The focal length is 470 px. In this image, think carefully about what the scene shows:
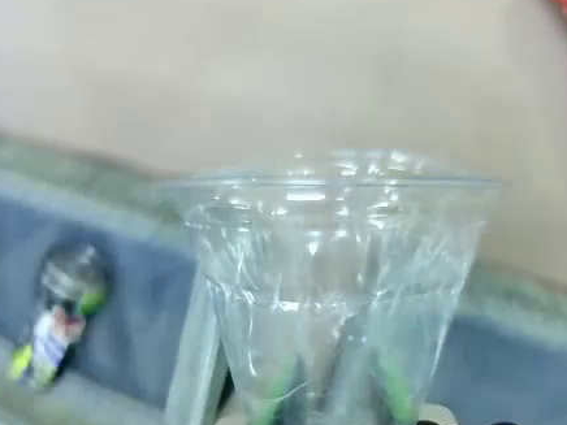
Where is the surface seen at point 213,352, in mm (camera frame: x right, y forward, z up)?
(-40, 255, -77)

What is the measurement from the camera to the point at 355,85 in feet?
0.910

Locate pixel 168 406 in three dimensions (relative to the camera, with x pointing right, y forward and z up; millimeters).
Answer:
(-94, 350, -152)

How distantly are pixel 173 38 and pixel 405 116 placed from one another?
0.511 ft

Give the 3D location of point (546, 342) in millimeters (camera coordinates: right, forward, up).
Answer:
(177, 278, -85)

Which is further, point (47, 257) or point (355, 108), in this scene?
point (47, 257)

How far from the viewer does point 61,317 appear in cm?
30.8

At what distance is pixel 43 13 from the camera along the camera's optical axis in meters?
0.307

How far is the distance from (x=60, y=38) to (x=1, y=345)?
0.274 m

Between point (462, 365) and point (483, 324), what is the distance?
0.034 meters

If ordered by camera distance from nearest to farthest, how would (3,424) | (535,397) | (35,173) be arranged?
(35,173)
(535,397)
(3,424)

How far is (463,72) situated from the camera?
26.2 centimetres

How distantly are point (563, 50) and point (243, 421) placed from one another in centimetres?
27.3

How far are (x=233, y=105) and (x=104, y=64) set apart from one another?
100 mm

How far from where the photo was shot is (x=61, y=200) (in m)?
0.244

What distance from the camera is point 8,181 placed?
0.248 meters

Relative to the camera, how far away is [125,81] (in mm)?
306

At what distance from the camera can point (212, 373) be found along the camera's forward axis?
0.258 meters

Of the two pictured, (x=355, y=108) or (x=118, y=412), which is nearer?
(x=355, y=108)

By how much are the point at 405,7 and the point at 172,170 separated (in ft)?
0.593

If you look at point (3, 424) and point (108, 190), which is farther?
point (3, 424)

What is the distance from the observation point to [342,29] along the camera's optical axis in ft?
0.888

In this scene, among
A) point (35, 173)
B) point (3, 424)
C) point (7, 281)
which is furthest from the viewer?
point (7, 281)
